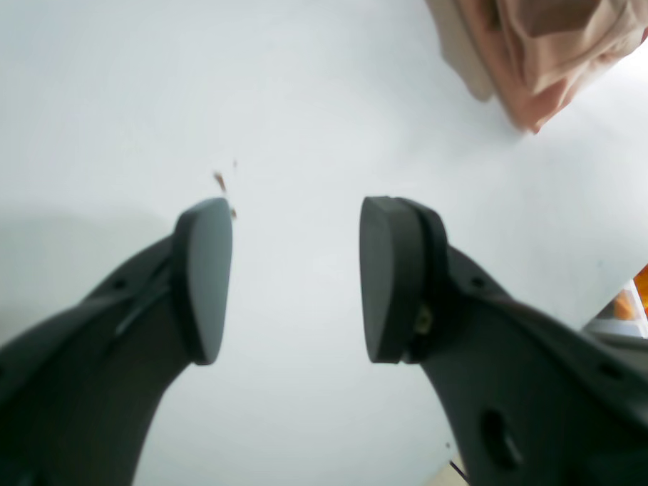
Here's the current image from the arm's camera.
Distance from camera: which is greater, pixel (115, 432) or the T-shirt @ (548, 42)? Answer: T-shirt @ (548, 42)
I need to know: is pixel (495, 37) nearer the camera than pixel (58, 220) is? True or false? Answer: false
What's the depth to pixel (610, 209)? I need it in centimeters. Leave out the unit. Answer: 31.6
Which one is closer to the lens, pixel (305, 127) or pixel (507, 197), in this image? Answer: pixel (305, 127)
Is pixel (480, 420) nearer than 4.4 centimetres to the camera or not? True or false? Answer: false
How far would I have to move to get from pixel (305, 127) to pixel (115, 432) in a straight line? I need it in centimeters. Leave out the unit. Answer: 15.8
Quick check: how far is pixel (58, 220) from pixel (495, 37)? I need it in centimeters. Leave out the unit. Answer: 26.2
